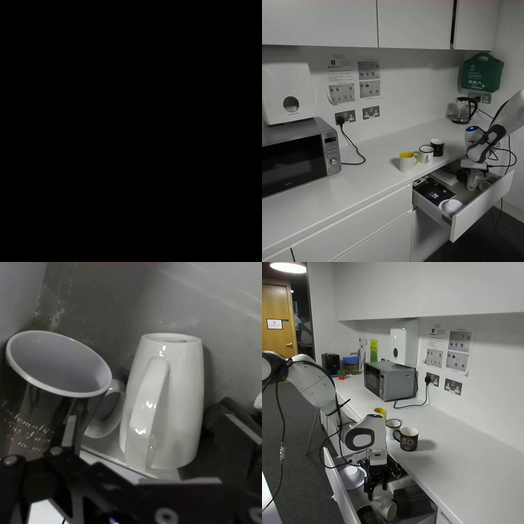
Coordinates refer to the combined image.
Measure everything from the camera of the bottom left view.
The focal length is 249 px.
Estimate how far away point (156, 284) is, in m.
0.202
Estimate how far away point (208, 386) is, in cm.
24.0
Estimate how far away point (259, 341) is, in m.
0.211
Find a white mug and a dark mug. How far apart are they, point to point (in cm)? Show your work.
White mug: at (174, 400), depth ≈ 18.6 cm
Dark mug: at (24, 422), depth ≈ 18.8 cm
Difference across the image ≈ 11.4 cm
Depth difference = 18.8 - 18.6 = 0.2 cm
Straight-line distance = √(difference across the image² + depth difference²) = √(11.4² + 0.2²) = 11.4 cm
